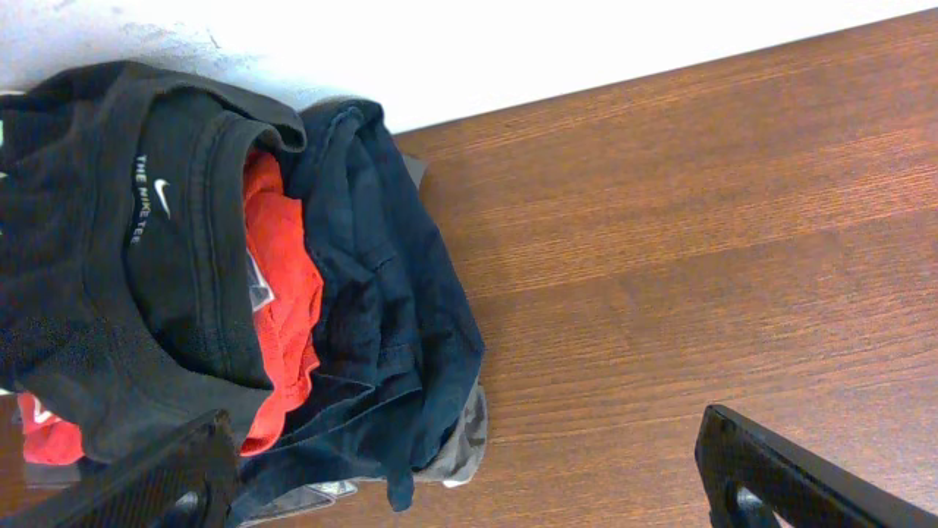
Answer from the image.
<question>Where's the small white logo near (x=161, y=184) relative to you, gripper frame, all three ways in mm? A rough figure will do. Number only. Use signs: + is left and down and forward.</question>
<answer>(147, -8, 148)</answer>
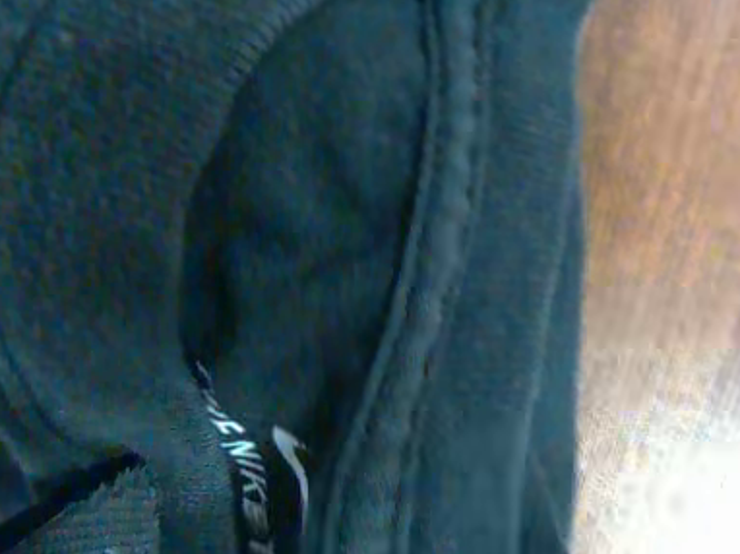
<question>Where's the dark cloth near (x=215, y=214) relative to you, gripper frame, all three ways in mm? A rough figure will do. Number only. Use signs: + is left and down and forward.</question>
<answer>(39, -35, 24)</answer>
